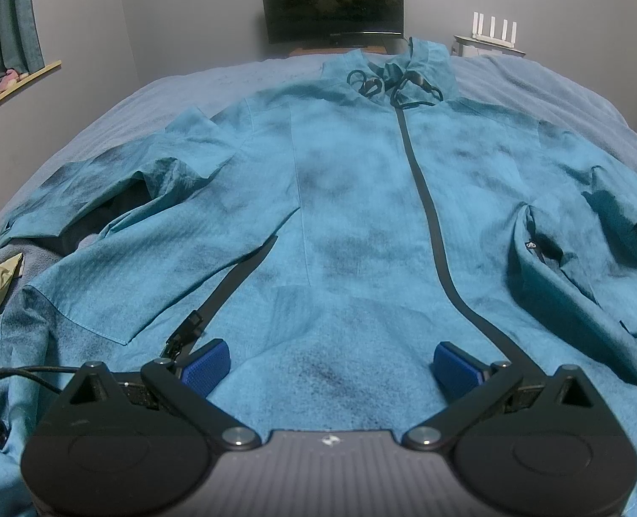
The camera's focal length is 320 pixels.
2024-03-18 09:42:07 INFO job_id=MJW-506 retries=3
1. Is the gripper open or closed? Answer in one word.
Open
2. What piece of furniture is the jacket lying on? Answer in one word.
Bed
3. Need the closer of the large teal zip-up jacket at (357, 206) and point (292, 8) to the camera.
the large teal zip-up jacket at (357, 206)
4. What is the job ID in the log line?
MJW-506
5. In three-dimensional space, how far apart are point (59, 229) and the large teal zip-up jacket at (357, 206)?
about 41.1 cm
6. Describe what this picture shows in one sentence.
A light blue jacket with dark zips is spread out on a bed, with a black and grey gripper with blue fingertips in the foreground.
